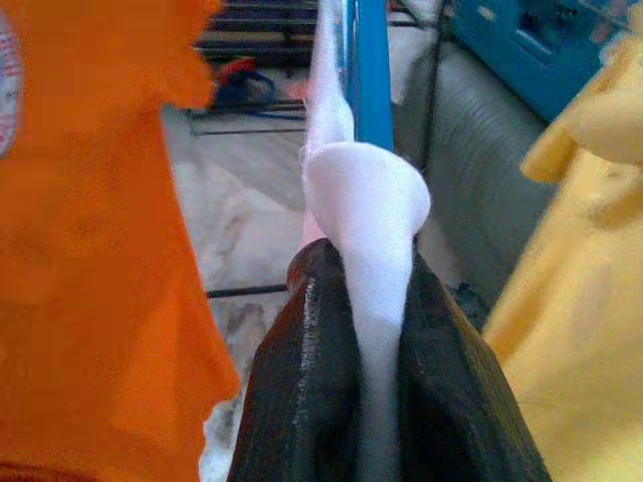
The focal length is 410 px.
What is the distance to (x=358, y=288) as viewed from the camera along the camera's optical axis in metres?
0.07

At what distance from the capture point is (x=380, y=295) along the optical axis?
65mm

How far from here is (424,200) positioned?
8.0 centimetres

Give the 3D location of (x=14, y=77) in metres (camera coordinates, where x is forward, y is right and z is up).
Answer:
(0.200, -0.153, 0.079)

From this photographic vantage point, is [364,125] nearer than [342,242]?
No

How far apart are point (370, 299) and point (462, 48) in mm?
998

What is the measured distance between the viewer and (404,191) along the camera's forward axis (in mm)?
74

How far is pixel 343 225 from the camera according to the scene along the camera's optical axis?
0.238ft

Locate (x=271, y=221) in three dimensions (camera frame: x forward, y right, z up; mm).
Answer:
(1062, -135, 39)

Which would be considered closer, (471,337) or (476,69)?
(471,337)

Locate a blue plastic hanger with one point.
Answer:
(369,70)

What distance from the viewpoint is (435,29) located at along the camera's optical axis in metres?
0.91

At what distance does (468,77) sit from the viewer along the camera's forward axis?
85.3 cm

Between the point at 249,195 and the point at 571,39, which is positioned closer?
the point at 571,39

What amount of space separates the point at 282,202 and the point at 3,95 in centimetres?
91.6

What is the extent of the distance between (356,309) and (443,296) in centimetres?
1.4

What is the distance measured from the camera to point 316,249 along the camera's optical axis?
0.08 metres

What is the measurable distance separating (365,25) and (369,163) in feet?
0.24
